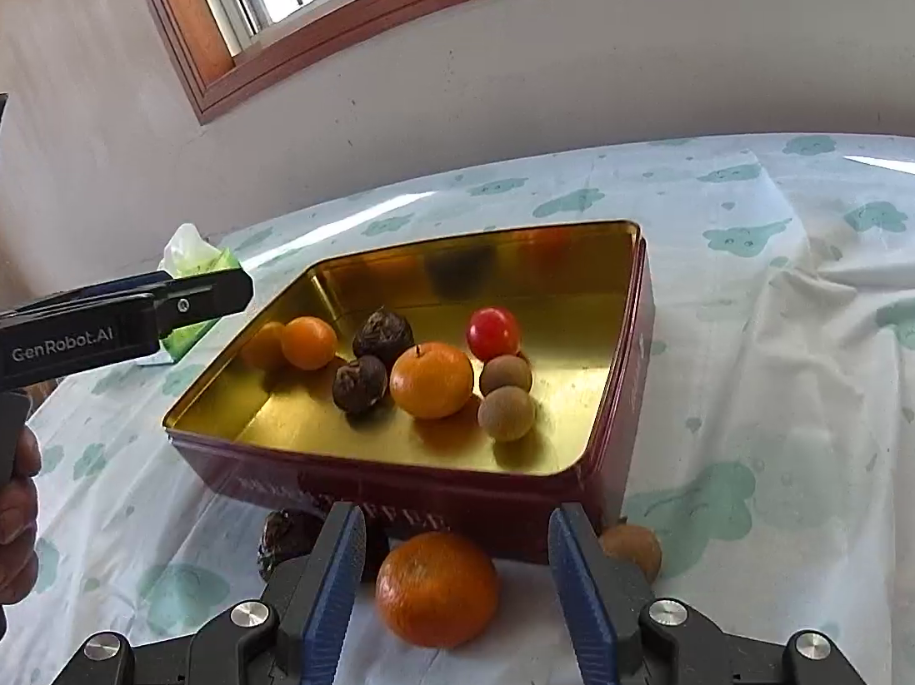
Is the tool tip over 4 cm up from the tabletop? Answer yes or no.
Yes
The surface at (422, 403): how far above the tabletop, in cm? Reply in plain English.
Its height is 1.6 cm.
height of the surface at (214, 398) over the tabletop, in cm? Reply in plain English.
Its height is 3.2 cm.
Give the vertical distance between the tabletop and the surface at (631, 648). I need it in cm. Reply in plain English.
Its height is 8.2 cm.
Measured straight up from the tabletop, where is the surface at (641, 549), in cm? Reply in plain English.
It's 1.9 cm up.
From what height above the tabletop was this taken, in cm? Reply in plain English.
It's 16.3 cm up.
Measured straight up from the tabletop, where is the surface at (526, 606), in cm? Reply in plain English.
It's 0.0 cm up.
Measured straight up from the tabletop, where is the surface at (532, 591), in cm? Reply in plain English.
It's 0.0 cm up.
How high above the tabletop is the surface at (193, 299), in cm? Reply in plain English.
Its height is 11.5 cm.
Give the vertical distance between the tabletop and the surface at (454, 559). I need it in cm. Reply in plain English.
Its height is 2.8 cm.
